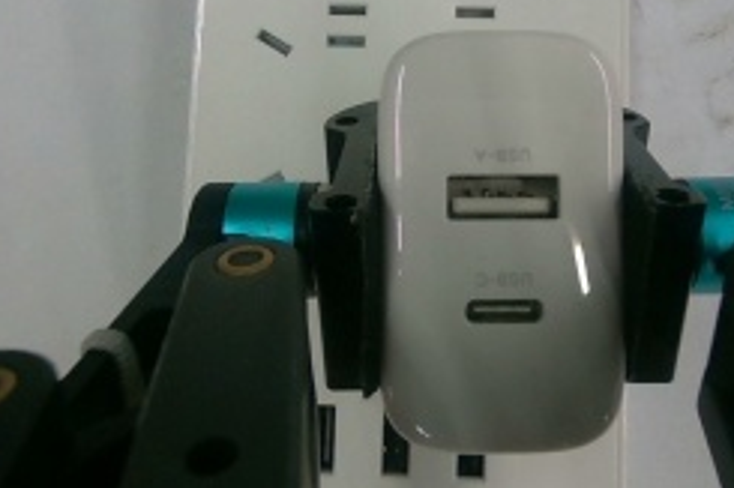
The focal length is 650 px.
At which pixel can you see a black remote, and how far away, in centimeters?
No black remote in this image

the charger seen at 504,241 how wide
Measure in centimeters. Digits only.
3.4

